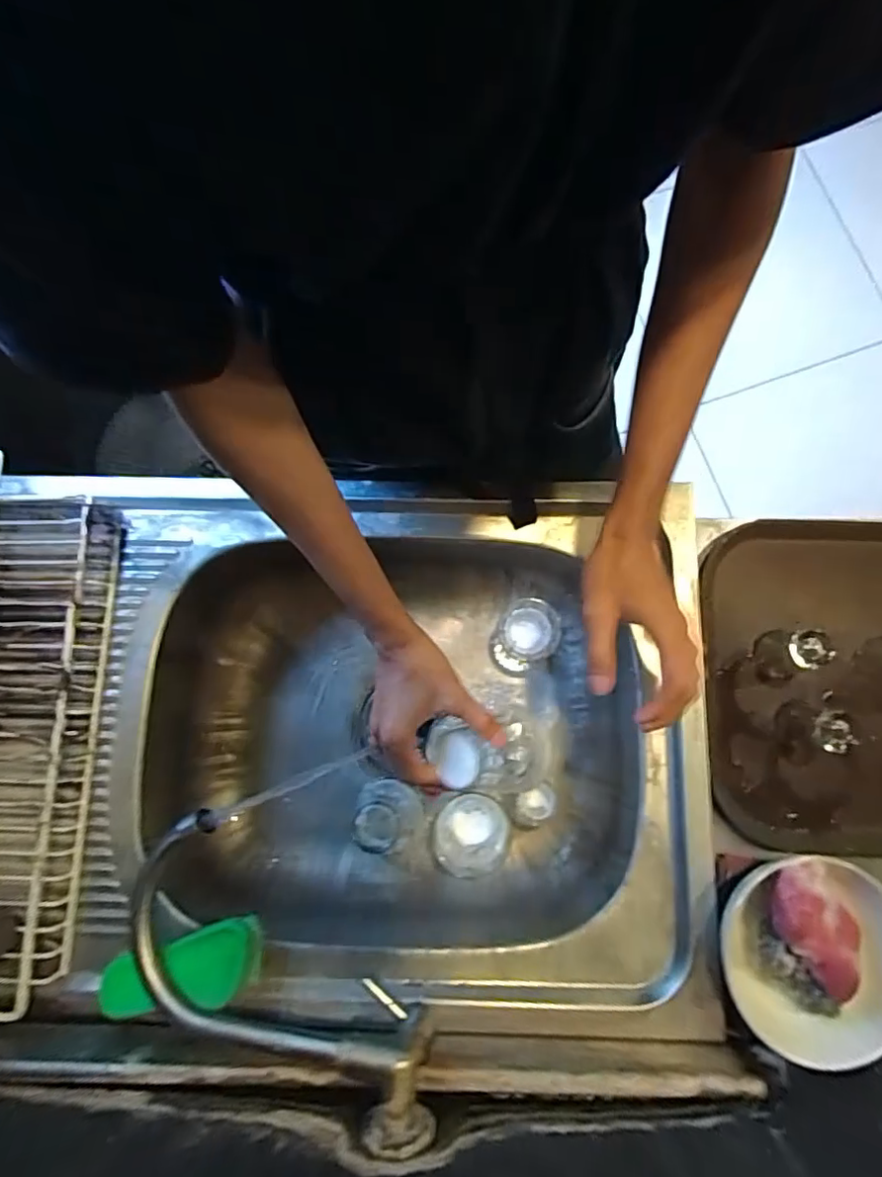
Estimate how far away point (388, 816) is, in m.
0.57
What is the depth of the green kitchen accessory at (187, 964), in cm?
46.3
